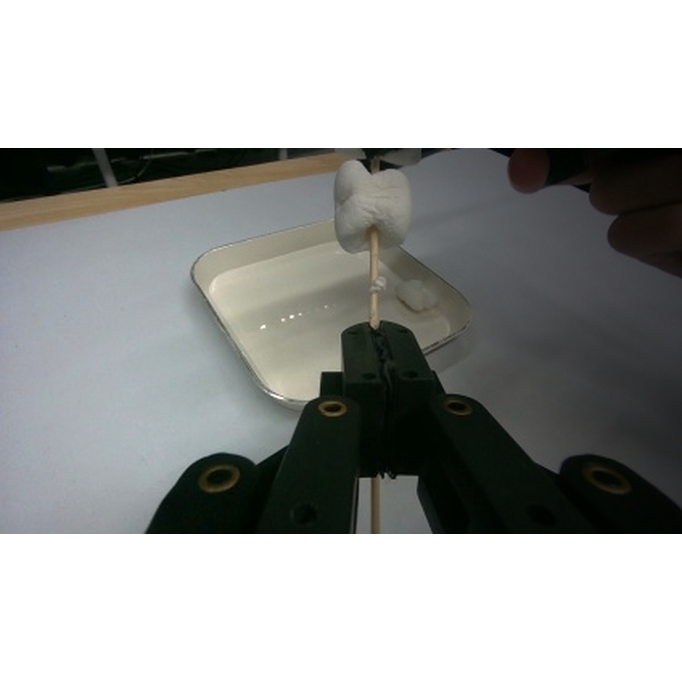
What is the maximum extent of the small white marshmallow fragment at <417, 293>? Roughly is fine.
0.03m
